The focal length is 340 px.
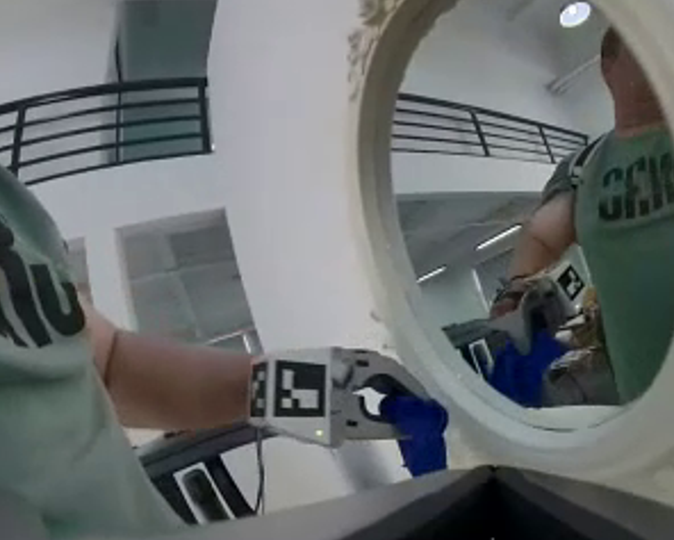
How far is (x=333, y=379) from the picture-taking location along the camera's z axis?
34.8 cm

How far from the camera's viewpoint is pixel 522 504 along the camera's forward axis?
0.231 feet

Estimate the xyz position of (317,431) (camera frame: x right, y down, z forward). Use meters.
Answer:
(-0.025, 0.148, 0.315)

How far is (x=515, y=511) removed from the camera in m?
0.074

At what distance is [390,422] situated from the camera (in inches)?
14.20

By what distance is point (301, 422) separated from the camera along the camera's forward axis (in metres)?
0.315

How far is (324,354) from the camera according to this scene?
0.354 m

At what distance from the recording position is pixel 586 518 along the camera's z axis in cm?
5.0

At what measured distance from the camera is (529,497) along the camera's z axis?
6.8 cm

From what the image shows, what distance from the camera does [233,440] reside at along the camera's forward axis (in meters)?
0.739
